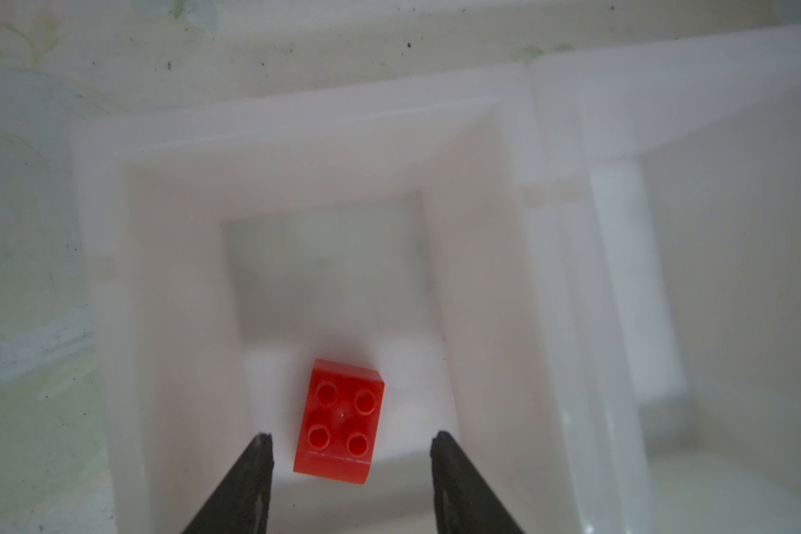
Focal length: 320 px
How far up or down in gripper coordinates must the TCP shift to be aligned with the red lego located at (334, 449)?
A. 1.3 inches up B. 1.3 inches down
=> B.
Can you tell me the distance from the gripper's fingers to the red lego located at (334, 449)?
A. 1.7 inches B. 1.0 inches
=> A.
